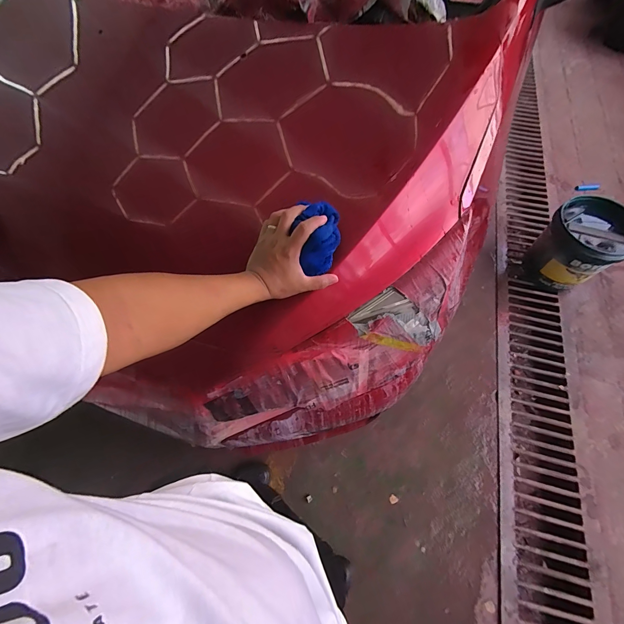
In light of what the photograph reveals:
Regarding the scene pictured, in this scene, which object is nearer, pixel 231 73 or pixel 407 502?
pixel 407 502

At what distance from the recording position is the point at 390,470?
1193 millimetres

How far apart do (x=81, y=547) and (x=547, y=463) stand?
155.1 cm

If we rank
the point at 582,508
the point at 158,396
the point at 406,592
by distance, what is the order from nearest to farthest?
the point at 158,396, the point at 406,592, the point at 582,508

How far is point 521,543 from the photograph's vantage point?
113.1 centimetres

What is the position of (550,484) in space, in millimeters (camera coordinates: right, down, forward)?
(895, 650, 1199)

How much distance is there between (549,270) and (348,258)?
132.5 cm

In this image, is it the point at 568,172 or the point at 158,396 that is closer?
the point at 158,396

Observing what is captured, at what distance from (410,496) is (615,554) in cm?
68.0

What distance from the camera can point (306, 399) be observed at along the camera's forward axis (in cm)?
64.1

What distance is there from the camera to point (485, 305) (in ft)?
4.914

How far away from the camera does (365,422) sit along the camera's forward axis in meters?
0.998

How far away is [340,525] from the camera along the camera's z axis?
43.44 inches

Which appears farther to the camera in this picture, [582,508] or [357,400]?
[582,508]

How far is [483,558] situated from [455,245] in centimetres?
110.5

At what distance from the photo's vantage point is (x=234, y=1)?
29.37 inches

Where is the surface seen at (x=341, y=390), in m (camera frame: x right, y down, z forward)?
(0.059, 0.156, 0.633)

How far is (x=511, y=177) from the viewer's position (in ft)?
6.497

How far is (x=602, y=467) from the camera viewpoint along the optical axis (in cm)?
122.0

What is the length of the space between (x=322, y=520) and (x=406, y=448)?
40.3 centimetres

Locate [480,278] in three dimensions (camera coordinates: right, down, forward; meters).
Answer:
(0.816, -0.160, 1.547)

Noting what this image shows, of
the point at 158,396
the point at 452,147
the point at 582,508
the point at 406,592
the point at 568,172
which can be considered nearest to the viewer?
the point at 452,147

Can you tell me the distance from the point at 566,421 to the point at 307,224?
4.667 feet
